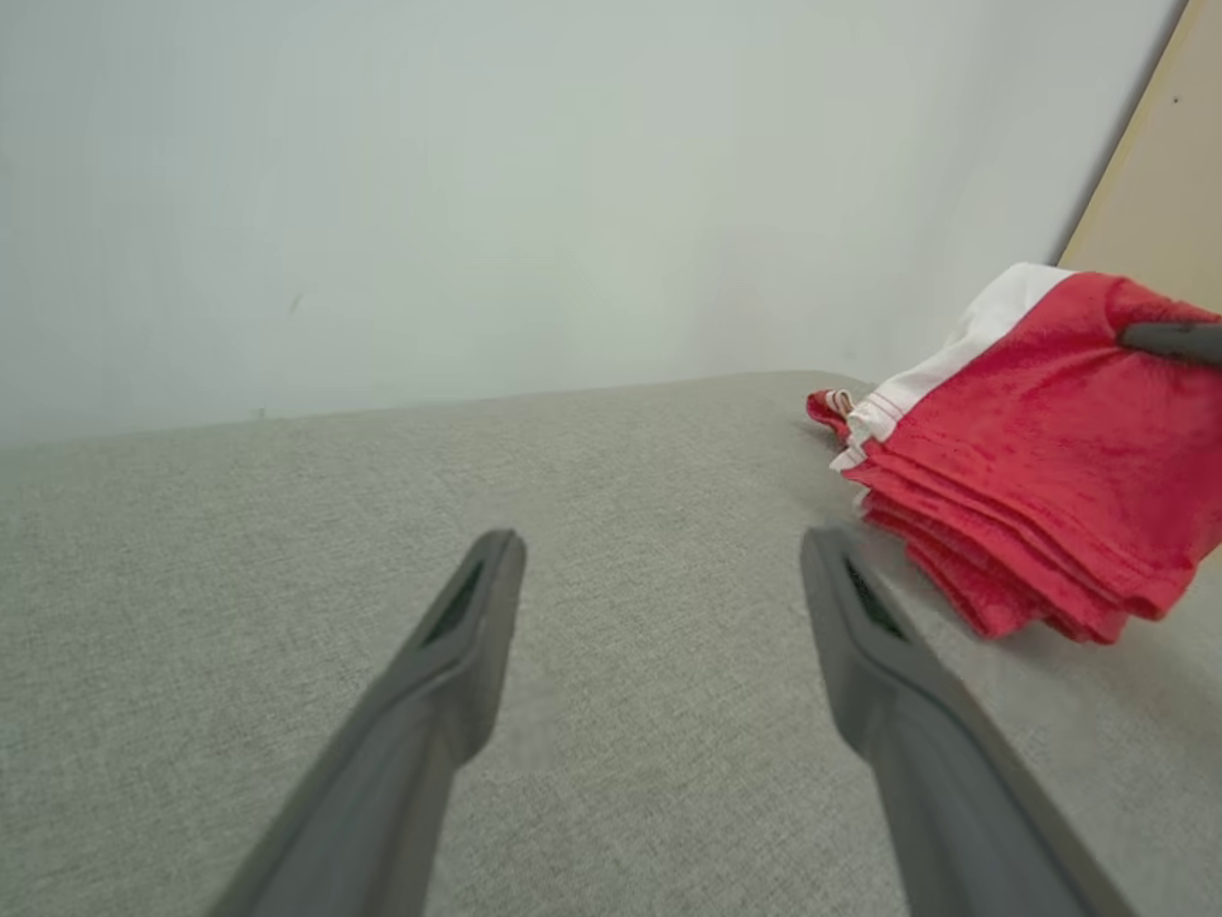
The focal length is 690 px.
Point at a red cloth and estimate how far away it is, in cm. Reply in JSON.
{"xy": [1087, 459], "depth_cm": 28.5}
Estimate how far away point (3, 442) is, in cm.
41.0
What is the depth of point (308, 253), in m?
0.470
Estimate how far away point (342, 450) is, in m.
0.308
